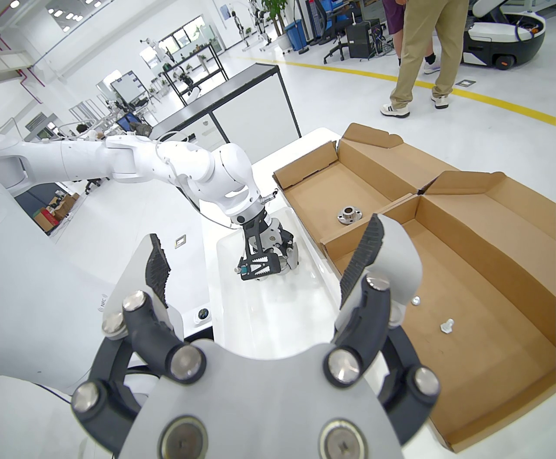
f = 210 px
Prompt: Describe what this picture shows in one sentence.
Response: A wrist camera looks past its own gripper's fingers at a white robot arm working over a white table, beside open cardboard boxes holding a few small parts, in a bright workshop with people standing in the background.

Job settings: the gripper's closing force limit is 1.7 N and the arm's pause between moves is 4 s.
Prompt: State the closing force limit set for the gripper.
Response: The gripper's closing force limit is 1.7 N.

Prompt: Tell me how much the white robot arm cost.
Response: Can't tell from the photo.

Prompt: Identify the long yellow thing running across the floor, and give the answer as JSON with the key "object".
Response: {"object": "floor marking line"}

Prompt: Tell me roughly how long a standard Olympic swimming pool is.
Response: A standard Olympic swimming pool is 50 metres long.

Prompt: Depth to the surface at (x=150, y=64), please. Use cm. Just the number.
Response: 479.1

